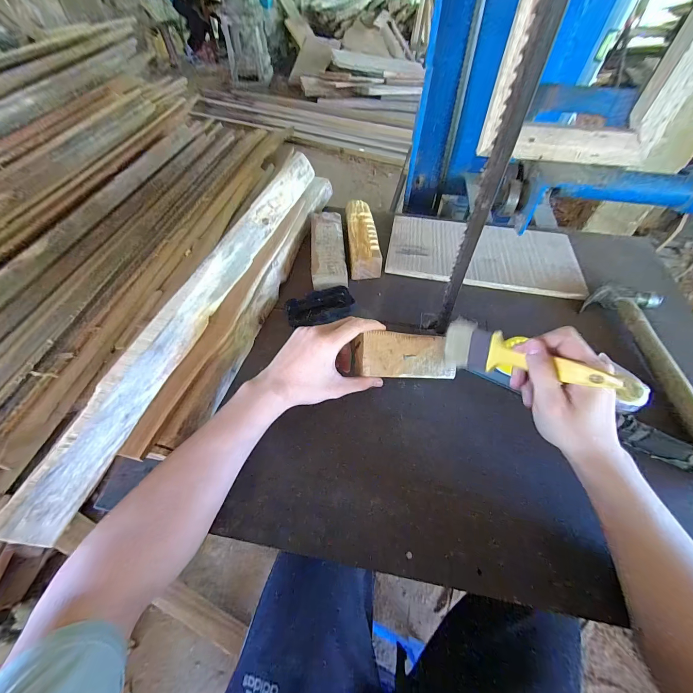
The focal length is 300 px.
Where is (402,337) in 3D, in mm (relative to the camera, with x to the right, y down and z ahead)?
(70, -11, 372)

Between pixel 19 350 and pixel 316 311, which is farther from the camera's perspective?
pixel 19 350

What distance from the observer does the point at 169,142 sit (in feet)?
4.276

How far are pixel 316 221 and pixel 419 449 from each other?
0.447 m

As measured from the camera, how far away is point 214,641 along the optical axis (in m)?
0.794

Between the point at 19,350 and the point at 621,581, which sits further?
the point at 19,350

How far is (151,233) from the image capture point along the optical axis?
125.3 cm

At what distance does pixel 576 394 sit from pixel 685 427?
244mm

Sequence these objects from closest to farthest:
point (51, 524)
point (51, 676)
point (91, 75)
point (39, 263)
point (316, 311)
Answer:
1. point (51, 676)
2. point (51, 524)
3. point (316, 311)
4. point (39, 263)
5. point (91, 75)

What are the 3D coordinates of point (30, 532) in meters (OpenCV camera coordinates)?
(-0.268, 0.158, 0.253)

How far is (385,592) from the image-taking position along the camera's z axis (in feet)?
2.804

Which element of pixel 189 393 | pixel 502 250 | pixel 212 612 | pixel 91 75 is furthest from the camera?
pixel 91 75

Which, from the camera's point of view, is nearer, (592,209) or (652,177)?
(652,177)

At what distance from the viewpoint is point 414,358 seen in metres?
0.379

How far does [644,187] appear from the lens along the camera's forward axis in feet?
0.887

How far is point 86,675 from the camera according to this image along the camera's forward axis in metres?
0.200

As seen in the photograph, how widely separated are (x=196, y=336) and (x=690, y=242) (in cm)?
157.5

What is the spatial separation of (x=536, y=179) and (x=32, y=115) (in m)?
1.581

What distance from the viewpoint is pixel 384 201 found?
196.3 centimetres

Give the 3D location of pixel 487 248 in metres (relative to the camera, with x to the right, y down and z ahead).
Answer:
(0.268, -0.187, 0.568)

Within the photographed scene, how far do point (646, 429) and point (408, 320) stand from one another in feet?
1.041

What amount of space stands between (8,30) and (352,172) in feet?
6.053

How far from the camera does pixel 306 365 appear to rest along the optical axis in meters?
0.325
